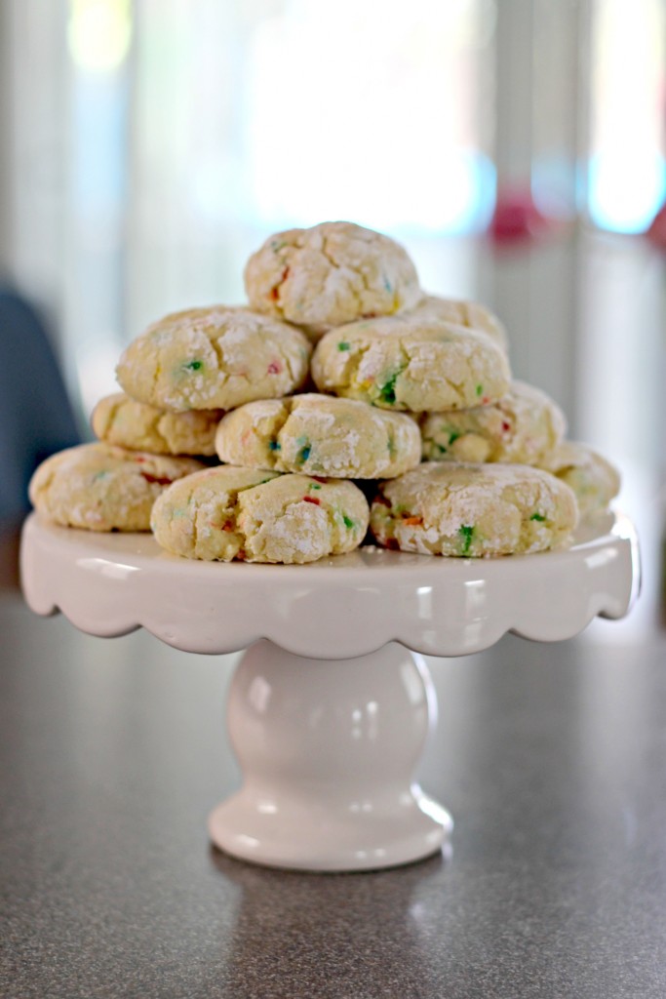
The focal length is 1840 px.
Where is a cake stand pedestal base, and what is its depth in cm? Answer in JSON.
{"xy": [331, 762], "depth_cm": 54.5}
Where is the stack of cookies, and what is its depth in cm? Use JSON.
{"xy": [333, 438], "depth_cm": 49.4}
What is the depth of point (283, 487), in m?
0.494
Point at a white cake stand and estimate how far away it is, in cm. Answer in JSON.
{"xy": [331, 664], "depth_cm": 54.6}
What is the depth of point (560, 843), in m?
0.567
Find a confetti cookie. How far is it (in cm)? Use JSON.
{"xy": [259, 516], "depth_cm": 48.5}
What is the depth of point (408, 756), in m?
0.553
